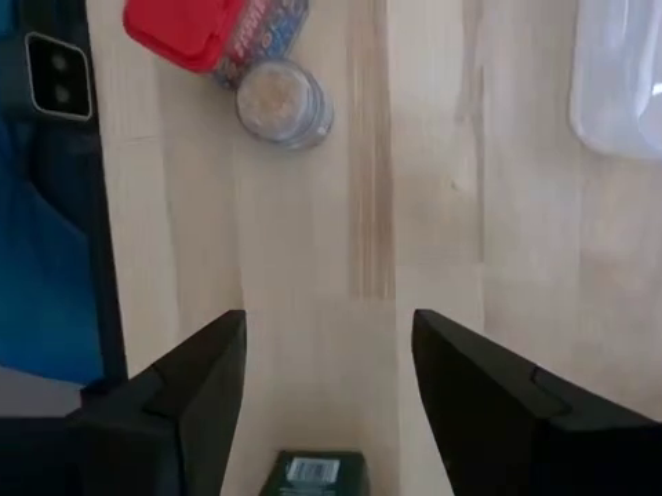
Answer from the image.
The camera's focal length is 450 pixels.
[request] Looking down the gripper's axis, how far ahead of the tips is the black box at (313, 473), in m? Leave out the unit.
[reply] 0.10
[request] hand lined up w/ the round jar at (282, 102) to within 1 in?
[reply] no
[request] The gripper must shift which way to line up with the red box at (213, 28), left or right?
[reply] left
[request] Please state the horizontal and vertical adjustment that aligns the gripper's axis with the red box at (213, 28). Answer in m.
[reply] left by 0.04; up by 0.08
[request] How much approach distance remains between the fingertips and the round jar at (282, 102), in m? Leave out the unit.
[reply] 0.11
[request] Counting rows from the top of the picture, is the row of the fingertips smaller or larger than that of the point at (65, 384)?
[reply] smaller
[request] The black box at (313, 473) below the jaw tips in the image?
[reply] yes
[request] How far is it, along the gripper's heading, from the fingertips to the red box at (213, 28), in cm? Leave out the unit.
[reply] 11
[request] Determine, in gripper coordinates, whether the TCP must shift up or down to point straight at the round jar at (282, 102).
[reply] up
